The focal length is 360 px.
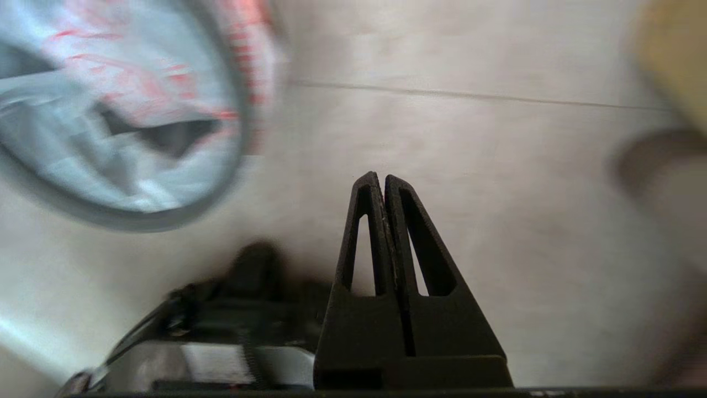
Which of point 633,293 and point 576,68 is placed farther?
point 633,293

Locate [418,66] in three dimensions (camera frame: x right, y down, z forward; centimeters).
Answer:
(9.5, -19.6, 52.2)

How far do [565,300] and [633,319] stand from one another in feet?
0.557

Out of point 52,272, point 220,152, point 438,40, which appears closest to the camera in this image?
point 220,152

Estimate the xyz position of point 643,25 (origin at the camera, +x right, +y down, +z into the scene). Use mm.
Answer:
(388, -232, 469)

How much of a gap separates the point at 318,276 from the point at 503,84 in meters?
0.503

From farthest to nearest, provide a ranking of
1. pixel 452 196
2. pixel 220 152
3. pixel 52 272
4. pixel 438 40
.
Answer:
pixel 52 272 → pixel 452 196 → pixel 438 40 → pixel 220 152

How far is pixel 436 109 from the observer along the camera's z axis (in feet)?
1.820

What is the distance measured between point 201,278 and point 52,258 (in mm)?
338

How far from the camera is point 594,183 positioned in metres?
0.608

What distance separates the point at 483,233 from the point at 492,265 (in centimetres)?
8.6

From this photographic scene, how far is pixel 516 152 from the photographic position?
0.586m

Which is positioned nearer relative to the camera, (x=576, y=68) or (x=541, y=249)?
(x=576, y=68)

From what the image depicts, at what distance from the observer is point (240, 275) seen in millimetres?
616

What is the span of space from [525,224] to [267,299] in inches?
19.16

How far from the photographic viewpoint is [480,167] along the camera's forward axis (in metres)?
0.603

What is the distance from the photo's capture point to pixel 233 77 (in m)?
0.283

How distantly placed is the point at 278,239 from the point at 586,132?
0.575m

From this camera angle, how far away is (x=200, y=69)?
0.935 ft

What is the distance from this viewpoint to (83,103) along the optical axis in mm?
362

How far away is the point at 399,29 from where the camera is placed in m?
0.496

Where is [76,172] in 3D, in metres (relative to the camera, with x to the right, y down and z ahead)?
(-0.271, -0.027, 0.344)
